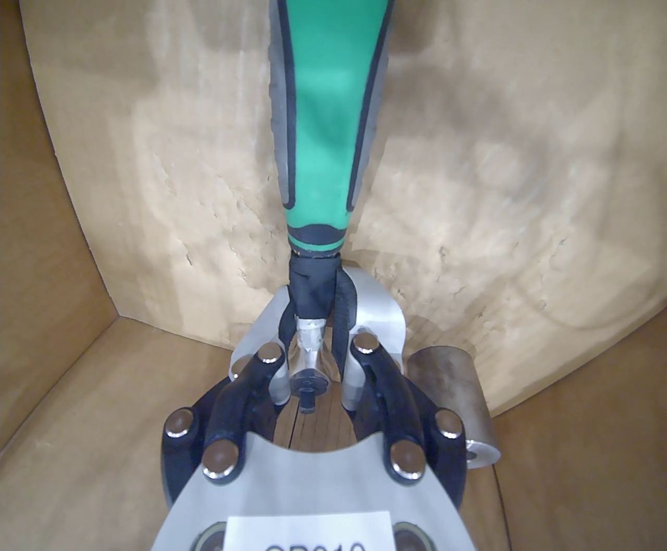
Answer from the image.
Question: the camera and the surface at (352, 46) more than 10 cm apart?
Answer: No

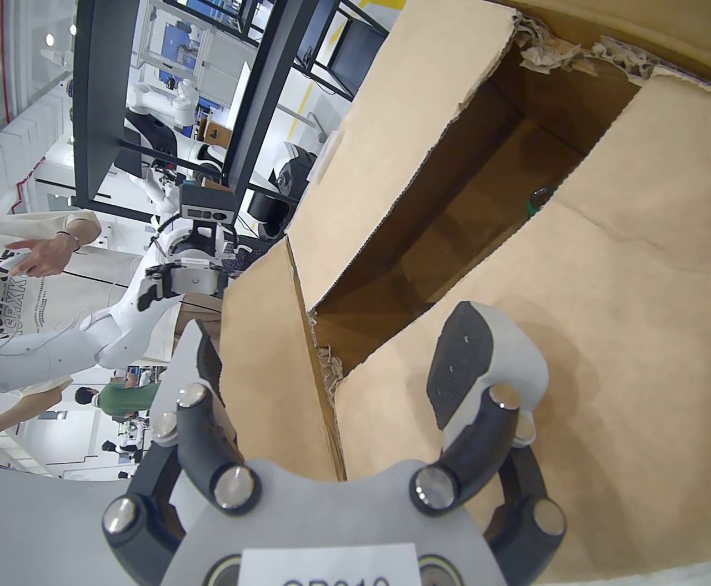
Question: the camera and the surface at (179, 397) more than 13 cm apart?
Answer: No

